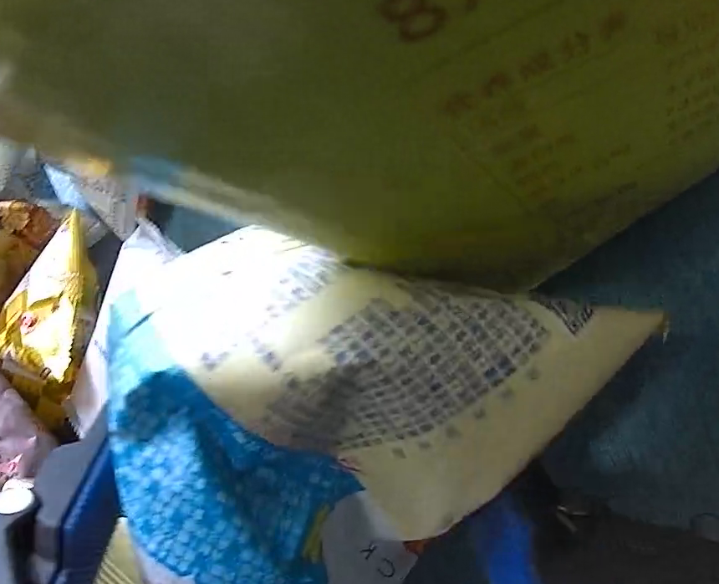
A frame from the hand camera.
**Based on this photo, what's the distance between the spot at 12,263 and the blue-and-yellow packet near 331,407 (cm)? Digits only.**
25.0

**The blue-and-yellow packet near 331,407 is how far from the camera (cm)? Digits only.**
8.0

**dist the spot at 714,390 to the spot at 637,453 (cm)? Digits only.**
2.3

**From the camera, how far is the spot at 714,390 (cm)? Digits only.**
9.4

